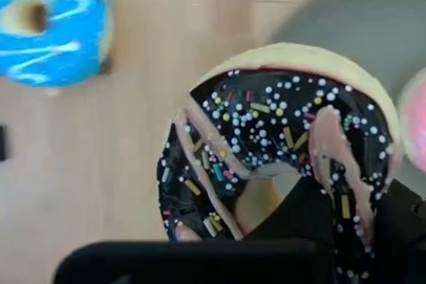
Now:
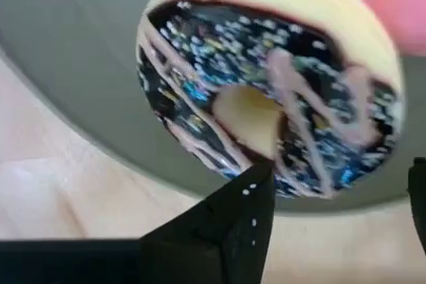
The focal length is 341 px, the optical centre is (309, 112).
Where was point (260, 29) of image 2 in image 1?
moved
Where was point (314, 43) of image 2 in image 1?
moved
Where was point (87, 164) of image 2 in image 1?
hidden
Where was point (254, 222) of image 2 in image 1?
on the gripper
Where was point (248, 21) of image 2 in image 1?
moved
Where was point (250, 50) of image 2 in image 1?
moved
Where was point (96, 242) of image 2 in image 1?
on the gripper
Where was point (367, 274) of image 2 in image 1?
out of view
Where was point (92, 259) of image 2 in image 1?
on the gripper
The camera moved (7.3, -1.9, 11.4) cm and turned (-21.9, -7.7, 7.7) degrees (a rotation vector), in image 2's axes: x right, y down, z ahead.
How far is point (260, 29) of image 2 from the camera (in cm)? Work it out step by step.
Match in image 1: it moved, so can't triangulate
Estimated depth ~ 7.7 cm
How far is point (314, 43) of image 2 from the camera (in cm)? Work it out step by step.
Match in image 1: it moved, so can't triangulate
Estimated depth ~ 7.6 cm
